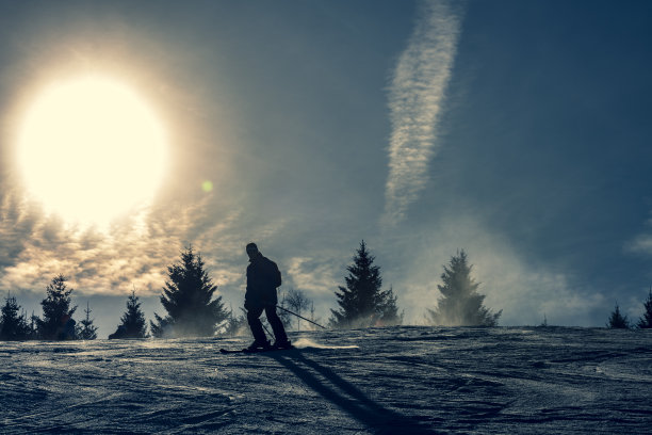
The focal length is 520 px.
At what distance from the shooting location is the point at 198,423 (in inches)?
188

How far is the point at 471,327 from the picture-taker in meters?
14.7

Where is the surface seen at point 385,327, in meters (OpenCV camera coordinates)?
(1.83, 3.41, 15.97)

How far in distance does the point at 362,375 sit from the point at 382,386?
86 cm

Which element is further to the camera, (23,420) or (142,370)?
(142,370)

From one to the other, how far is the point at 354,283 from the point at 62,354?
106ft

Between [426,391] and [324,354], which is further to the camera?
[324,354]

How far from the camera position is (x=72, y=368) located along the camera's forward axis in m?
8.70

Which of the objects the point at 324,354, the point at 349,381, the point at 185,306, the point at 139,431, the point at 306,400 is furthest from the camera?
the point at 185,306

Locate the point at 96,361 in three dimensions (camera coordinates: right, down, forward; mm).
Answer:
(-4289, 2697, 9656)

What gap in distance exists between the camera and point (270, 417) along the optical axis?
16.4 ft

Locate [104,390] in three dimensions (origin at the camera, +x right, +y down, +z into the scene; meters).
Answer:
(-2.76, 2.16, 6.46)

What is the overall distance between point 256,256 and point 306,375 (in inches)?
180

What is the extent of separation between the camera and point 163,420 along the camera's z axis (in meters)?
4.89

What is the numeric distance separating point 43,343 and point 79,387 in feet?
35.9

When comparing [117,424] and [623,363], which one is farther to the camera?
[623,363]

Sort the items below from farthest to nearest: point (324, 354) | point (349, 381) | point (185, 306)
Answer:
point (185, 306), point (324, 354), point (349, 381)

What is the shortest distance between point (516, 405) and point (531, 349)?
16.1 feet

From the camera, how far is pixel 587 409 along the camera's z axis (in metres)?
5.00

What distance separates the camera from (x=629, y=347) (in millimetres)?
9930

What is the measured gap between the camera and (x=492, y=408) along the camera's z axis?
5.18 m

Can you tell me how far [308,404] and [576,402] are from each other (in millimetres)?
2793

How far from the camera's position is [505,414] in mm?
4973
